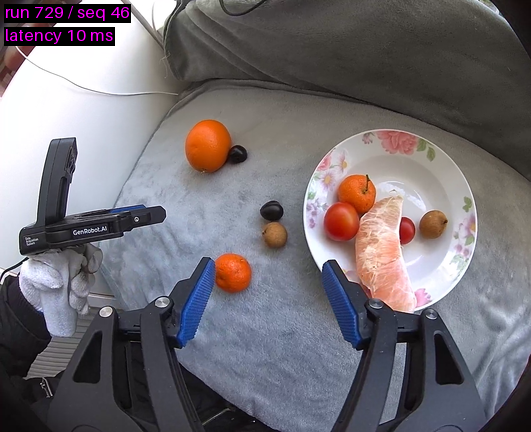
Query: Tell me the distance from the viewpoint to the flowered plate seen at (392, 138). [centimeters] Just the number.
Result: 17.9
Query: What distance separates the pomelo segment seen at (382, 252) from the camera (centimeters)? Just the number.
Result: 13.6
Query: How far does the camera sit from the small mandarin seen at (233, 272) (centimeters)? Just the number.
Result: 18.4
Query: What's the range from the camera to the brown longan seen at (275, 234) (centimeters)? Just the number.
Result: 19.4
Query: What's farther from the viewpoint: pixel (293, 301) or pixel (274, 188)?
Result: pixel (274, 188)
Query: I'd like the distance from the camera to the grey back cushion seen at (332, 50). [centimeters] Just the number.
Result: 17.5
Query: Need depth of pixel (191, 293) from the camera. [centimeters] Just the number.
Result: 8.2
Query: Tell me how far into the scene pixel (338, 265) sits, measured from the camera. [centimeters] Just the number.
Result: 10.6
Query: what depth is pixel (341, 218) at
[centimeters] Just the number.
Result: 15.7
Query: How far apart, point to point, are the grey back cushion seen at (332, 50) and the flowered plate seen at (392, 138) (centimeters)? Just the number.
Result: 12.4
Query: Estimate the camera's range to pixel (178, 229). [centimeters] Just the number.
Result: 26.5
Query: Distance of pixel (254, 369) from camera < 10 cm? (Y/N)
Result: N.
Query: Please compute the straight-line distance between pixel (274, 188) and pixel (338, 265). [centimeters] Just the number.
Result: 14.6
